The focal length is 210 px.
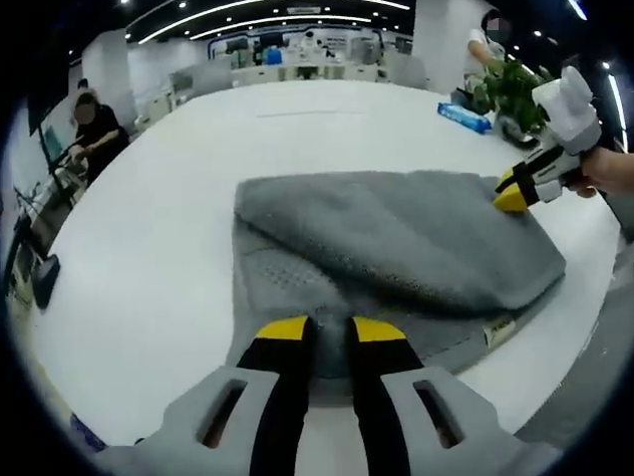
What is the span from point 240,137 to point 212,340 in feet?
1.190

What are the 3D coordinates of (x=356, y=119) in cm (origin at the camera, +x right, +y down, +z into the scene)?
(8.5, -26.0, 41.0)

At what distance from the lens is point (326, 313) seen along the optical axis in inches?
4.73

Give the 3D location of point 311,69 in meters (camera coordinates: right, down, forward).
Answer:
(-0.106, -2.344, 2.303)

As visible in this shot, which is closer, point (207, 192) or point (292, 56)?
point (207, 192)

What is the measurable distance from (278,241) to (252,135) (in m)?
0.299

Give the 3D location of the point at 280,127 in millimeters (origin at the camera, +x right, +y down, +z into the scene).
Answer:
(-76, -222, 384)

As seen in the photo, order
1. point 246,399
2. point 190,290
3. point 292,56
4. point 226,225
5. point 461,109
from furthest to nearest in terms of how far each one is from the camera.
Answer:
1. point 292,56
2. point 461,109
3. point 226,225
4. point 190,290
5. point 246,399

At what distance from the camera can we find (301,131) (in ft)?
1.202

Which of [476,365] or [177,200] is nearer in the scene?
[476,365]

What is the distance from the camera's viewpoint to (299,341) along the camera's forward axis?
0.090m

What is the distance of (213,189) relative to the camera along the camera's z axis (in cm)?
25.7

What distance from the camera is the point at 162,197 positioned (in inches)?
10.06

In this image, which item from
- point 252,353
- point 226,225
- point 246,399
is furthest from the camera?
point 226,225

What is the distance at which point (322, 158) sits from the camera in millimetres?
293

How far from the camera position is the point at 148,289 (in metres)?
0.157

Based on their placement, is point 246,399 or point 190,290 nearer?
point 246,399

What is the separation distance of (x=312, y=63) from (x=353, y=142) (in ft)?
9.787

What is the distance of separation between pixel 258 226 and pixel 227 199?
99 mm

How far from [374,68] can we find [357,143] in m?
2.815

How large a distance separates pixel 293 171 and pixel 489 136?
0.599m

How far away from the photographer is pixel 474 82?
411mm

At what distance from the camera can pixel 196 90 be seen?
5.346ft
